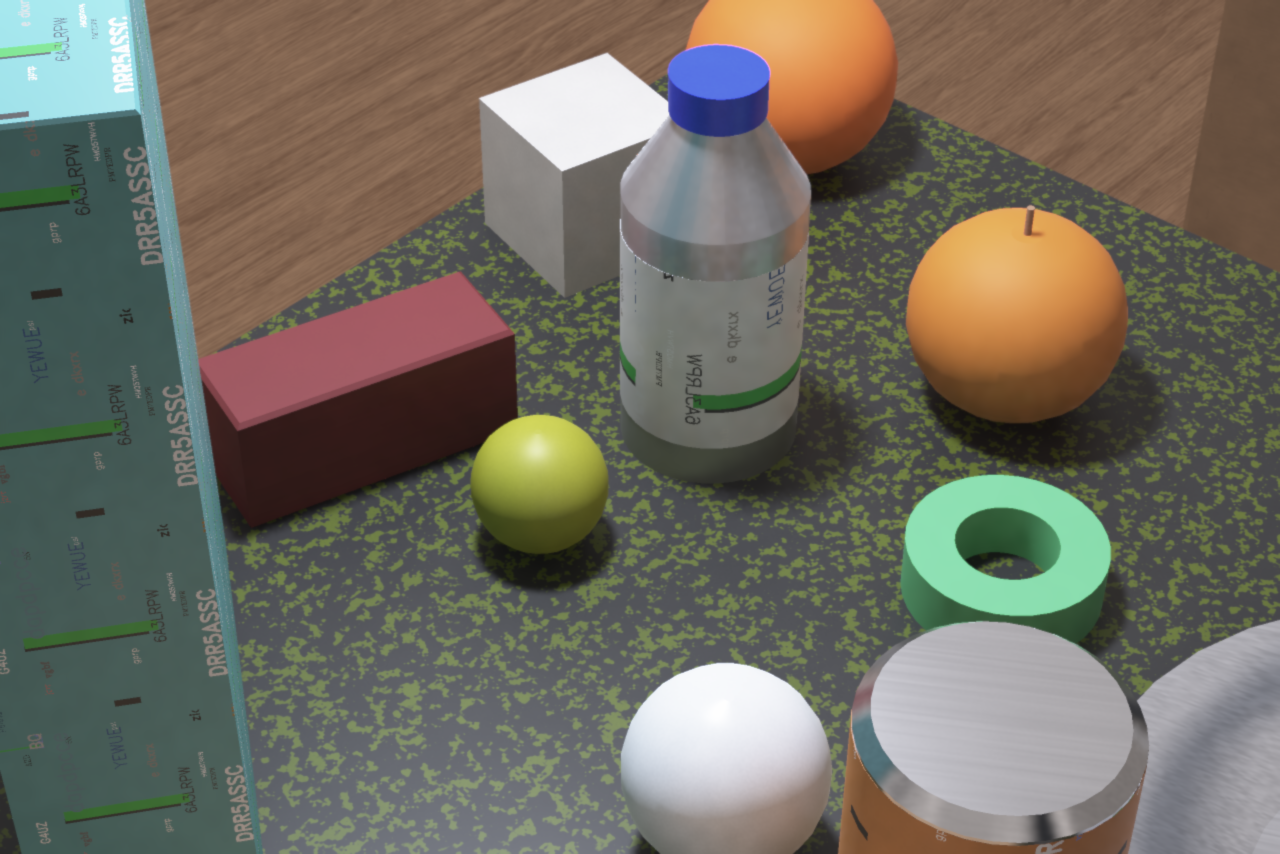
1. Is the ball at (726, 764) nearer the camera than the bottle at (712, 277), or is it the reverse? Tell me briefly.
The ball.
2. Report the depth value at the spot at pixel (734, 271). [centimeters] Answer in a sentence.
The spot at pixel (734, 271) sits about 71.2 cm away.
3. From this vantage point, how far off is the spot at pixel (899, 677) (centimeters)? Tell me briefly.
About 53.6 cm.
4. How far would I have to move to get from the ball at (726, 764) to the bottle at (712, 277) in a straight line (centimeters)? Answer in a sentence.
They're about 16.7 cm apart.
5. Please report how much more distance separates the camera from the spot at pixel (439, 391) than from the spot at pixel (1024, 806). [centimeters] Tell me briefly.
24.9 cm behind.
6. Give me the range from the camera to the spot at pixel (1122, 392). [centimeters] Answer in a sentence.
The camera is 80.3 cm from the spot at pixel (1122, 392).
7. How far apart, point to point, are the spot at pixel (1122, 392) and the spot at pixel (1024, 806) (centimeters)? Answer in a sentence.
They're about 32.1 cm apart.
8. Please tell me the depth of the spot at pixel (264, 98) as seen from the camera. [centimeters] Answer in a sentence.
I'd estimate 259.8 cm.
